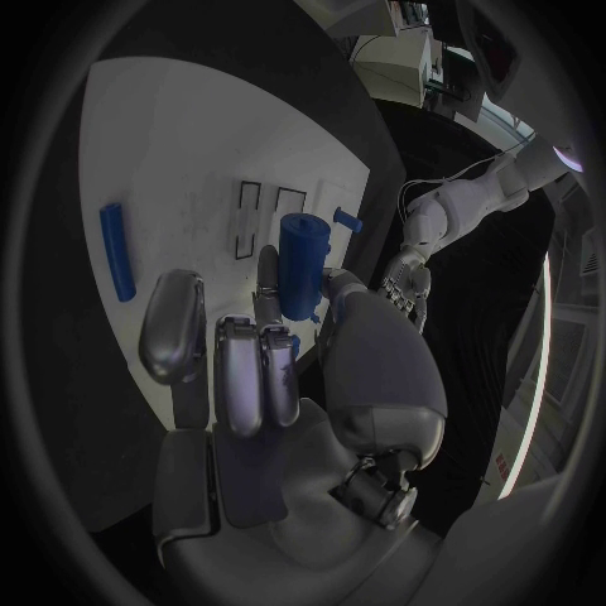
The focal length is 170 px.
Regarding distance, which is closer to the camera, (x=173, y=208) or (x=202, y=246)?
(x=173, y=208)

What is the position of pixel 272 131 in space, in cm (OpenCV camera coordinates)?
(-2.4, -12.2, 12.2)

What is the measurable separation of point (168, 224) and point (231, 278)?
0.256 ft

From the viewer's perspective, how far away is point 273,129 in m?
0.122

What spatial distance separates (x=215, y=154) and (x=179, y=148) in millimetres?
27

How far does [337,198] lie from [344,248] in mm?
109

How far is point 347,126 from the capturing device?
0.188 m

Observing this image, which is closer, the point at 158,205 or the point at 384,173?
the point at 158,205

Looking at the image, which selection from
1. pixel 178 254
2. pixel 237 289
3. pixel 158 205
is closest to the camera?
pixel 158 205

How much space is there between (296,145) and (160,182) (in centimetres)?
12.9

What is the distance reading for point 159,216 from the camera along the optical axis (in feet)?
0.290

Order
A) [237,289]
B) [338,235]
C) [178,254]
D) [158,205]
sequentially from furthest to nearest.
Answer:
[338,235] > [237,289] > [178,254] > [158,205]

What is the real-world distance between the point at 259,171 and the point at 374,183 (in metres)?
0.309

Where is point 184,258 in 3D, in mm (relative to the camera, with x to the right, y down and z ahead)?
(-91, -28, 117)

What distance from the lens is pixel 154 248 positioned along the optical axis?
94mm

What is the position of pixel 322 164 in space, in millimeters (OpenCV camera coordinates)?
(30, -139, 187)

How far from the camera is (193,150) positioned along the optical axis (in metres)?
0.086

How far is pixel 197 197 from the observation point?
0.343 ft

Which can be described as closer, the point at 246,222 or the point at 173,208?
the point at 173,208

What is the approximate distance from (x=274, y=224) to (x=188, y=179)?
86mm

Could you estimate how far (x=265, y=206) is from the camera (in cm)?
14.7

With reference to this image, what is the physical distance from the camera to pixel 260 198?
0.460 feet

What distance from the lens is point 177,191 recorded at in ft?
0.299
